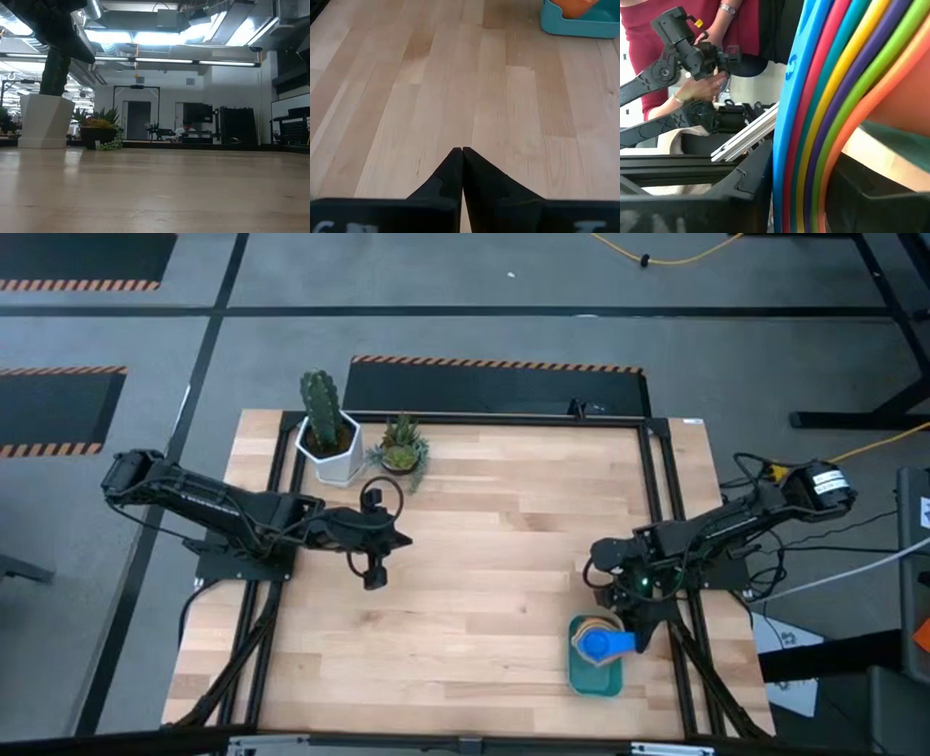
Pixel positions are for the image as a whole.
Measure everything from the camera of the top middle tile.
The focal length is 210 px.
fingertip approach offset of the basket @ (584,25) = 29.9 cm.
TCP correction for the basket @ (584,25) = Right 23.9 cm and up 8.6 cm.
